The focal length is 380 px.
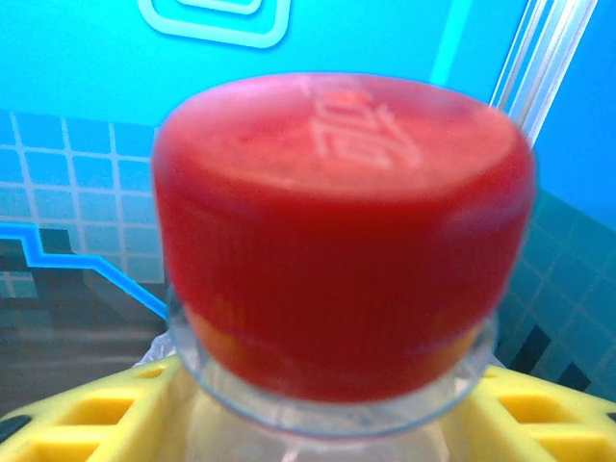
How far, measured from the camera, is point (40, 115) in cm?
31.2

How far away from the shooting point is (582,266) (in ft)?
0.975

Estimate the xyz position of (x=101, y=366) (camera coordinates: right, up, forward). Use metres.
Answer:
(-0.255, -0.161, 0.457)

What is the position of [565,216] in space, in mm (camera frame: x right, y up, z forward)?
(216, 16, 314)

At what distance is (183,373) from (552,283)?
0.341 meters

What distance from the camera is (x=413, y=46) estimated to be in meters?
0.327

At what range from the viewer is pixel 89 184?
347mm

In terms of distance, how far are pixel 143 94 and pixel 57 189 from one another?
0.123 meters

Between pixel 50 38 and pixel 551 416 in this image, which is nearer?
pixel 551 416

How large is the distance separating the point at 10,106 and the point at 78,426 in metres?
0.350

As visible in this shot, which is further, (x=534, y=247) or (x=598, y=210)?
(x=534, y=247)

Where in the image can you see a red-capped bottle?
(342, 231)

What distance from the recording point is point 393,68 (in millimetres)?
335

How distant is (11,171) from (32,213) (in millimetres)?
41

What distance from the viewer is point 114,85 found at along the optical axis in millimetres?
309

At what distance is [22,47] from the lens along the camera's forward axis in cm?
28.7

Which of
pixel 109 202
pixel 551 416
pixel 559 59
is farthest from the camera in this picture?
pixel 109 202

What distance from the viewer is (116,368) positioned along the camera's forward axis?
46.3cm
